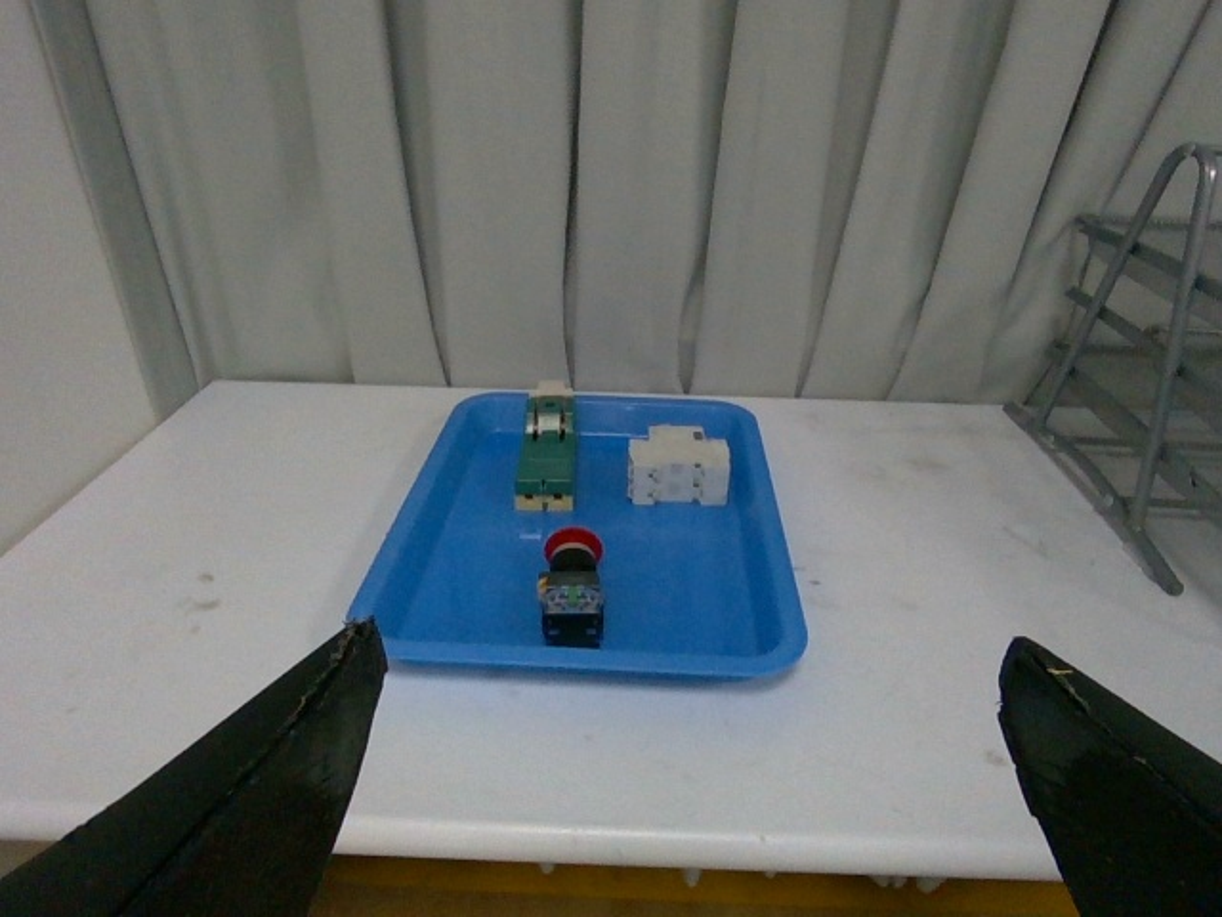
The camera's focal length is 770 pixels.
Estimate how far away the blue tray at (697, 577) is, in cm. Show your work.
Actual size ≈ 26.3 cm
Opposite edges: (394, 523), (785, 543)
Apparent size = √((785 − 394)² + (543 − 523)²) = 392 px
Distance from the camera = focal length × actual size ÷ apparent size = 770 × 26.3 ÷ 392 = 51.7 cm
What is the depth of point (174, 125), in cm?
62.6
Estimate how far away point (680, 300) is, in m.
0.695
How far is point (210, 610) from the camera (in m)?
0.488
